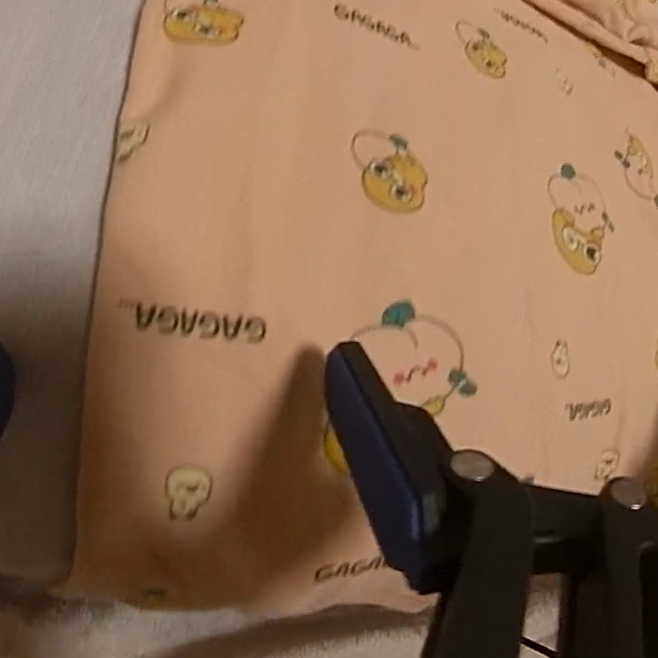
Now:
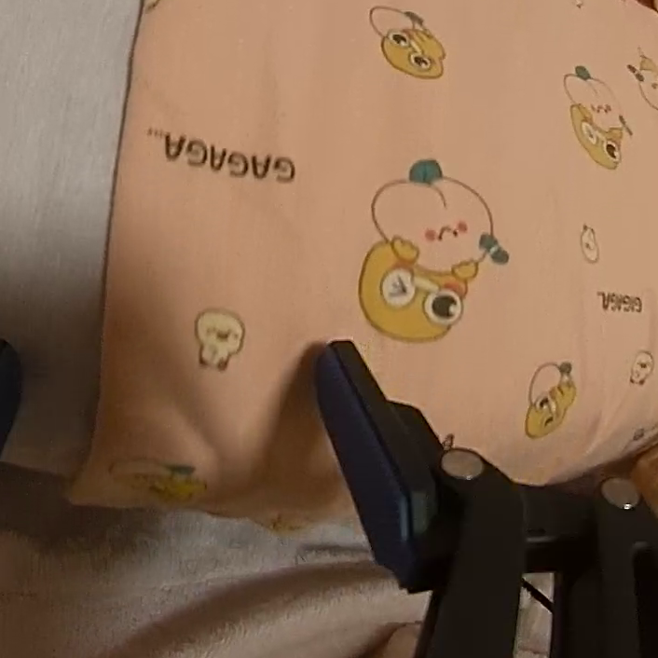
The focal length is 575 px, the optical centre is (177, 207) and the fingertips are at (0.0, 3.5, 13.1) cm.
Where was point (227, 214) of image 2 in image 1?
[197, 377]
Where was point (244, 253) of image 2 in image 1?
[213, 413]
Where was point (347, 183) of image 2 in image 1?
[318, 335]
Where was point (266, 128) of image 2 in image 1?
[238, 285]
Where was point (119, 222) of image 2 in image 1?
[91, 392]
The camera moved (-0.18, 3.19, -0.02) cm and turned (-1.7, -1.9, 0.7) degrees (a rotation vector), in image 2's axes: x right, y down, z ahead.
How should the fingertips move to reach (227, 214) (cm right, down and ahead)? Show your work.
Match in image 1: (197, 377)
Lens distortion: small
Corrected for the turn = (197, 377) rotated by (1.7, 1.9, -0.7) degrees = (218, 359)
Shift in y = 359 - 214 = 145 px
Pixels from centre = 359 - 207 = 152 px
Depth = (focal length * move down - pixels from centre * move ahead) / shift = (575 * 3.19 - 152 * (-0.02)) / 145 = (1834.25 - (-3.04)) / 145 = 1837.29 / 145 = 12.7 cm
Right of the camera = (x - centre x) * depth / focal length = (227 - 177) * 12.7 / 575 = 1.1 cm
Down from the camera = (y - centre y) * depth / focal length = (214 - 207) * 12.7 / 575 = 0.2 cm
From the fingertips = (right, down, depth) - fingertips = (1.1, 0.2, 12.7) - (0.0, 3.5, 13.1) = (1.1, -3.3, -0.4) cm
Between the fingers? no
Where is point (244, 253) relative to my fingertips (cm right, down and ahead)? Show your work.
Match in image 1: (213, 413)
Lens distortion: small
Corrected for the turn = (213, 413) rotated by (1.7, 1.9, -0.7) degrees = (234, 394)
Shift in y = 394 - 253 = 141 px
Pixels from centre = 394 - 207 = 187 px
Depth = (focal length * move down - pixels from centre * move ahead) / shift = (575 * 3.19 - 187 * (-0.02)) / 141 = (1834.25 - (-3.74)) / 141 = 1837.99 / 141 = 13.0 cm
Right of the camera = (x - centre x) * depth / focal length = (244 - 177) * 13.0 / 575 = 1.5 cm
Down from the camera = (y - centre y) * depth / focal length = (253 - 207) * 13.0 / 575 = 1.0 cm
From the fingertips = (right, down, depth) - fingertips = (1.5, 1.0, 13.0) - (0.0, 3.5, 13.1) = (1.5, -2.5, -0.1) cm
Between the fingers? no
